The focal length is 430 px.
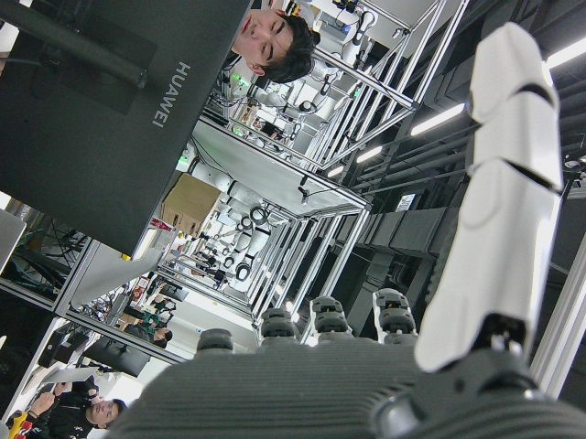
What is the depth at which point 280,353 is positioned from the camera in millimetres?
97

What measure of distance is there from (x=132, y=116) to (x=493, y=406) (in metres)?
0.699

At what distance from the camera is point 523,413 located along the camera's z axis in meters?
0.065

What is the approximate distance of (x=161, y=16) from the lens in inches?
26.06

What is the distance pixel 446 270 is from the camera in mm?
85

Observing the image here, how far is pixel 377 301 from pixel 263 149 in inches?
80.83

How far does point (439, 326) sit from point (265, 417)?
0.121 feet

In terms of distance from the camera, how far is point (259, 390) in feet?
0.281

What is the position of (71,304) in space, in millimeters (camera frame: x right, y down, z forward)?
(-1099, 403, 2096)

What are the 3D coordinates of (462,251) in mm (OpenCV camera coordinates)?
(33, 5, 82)

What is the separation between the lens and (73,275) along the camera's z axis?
2019mm

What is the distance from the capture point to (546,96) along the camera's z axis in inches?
3.51

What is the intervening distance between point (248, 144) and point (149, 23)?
5.037 ft

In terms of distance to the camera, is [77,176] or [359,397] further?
[77,176]

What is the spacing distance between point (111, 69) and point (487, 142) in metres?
0.628

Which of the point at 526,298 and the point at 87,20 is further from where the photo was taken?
the point at 87,20

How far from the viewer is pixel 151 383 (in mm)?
89

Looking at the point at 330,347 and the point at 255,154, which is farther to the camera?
the point at 255,154

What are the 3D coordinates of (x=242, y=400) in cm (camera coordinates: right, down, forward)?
(-1.0, 3.5, 8.3)

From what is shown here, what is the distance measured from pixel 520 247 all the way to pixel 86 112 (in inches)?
28.65

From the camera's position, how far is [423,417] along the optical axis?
0.237 ft

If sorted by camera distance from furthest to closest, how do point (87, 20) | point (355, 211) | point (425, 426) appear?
point (355, 211)
point (87, 20)
point (425, 426)

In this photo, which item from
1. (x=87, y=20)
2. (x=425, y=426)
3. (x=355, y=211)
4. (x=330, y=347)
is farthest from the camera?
(x=355, y=211)
